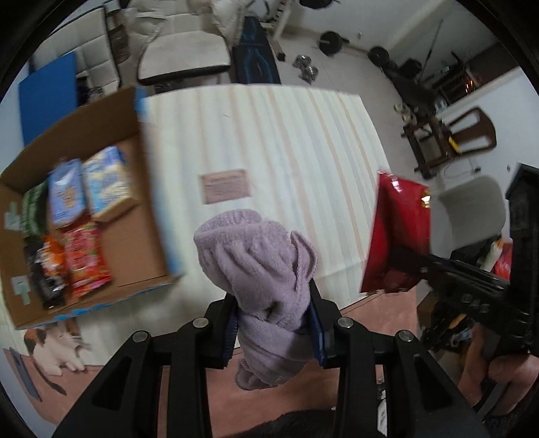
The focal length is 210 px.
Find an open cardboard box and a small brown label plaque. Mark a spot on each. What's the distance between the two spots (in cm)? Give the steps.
Open cardboard box: at (135, 236), depth ≈ 23.9 cm
Small brown label plaque: at (226, 185), depth ≈ 29.4 cm
Difference in the image plane ≈ 14.0 cm
Depth difference = 29.4 − 23.9 = 5.5 cm
Total distance = √(difference in the image plane² + depth difference²) = √(14.0² + 5.5²) = 15.0 cm
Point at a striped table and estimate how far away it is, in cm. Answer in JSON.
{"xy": [286, 152], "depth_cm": 33.0}
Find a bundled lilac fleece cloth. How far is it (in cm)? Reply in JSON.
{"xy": [259, 266], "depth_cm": 8.6}
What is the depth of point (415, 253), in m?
0.128
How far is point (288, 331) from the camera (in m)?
0.089
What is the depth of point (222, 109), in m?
0.306
